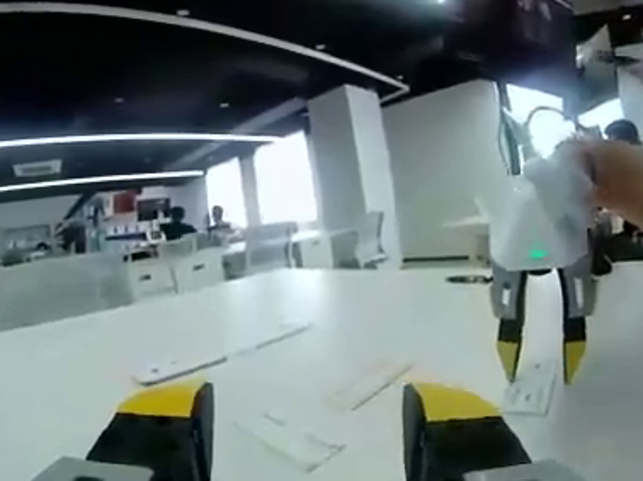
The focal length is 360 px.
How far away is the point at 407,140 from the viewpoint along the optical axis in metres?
4.855

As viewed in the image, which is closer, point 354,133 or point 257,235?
point 257,235

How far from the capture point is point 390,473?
213 millimetres

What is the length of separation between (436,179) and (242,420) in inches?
186.12

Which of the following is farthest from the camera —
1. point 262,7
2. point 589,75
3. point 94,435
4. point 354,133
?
point 354,133

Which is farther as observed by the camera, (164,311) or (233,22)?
(233,22)

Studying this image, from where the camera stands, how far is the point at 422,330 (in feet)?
1.653

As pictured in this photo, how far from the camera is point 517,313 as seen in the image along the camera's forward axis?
0.270 meters

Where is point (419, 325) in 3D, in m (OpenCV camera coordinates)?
(0.151, 0.130, 0.529)

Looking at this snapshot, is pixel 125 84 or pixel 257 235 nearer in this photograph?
pixel 257 235

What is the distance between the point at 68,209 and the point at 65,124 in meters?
2.000

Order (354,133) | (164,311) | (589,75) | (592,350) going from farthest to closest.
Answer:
(354,133) > (589,75) > (164,311) > (592,350)

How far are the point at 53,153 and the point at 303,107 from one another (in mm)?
3984

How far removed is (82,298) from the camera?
0.903 meters

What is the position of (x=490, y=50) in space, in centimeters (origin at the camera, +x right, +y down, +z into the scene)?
(44.4, -48.7, 76.1)

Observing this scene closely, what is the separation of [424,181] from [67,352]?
4734mm

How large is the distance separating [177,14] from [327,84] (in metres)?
2.301

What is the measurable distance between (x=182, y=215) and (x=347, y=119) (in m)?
2.914

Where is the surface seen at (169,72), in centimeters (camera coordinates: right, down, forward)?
(-158.7, -178.1, 325.1)

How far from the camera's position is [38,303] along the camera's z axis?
32.02 inches

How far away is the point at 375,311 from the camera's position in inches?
25.29

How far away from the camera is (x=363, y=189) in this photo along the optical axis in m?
4.000

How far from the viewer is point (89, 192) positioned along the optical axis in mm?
5106
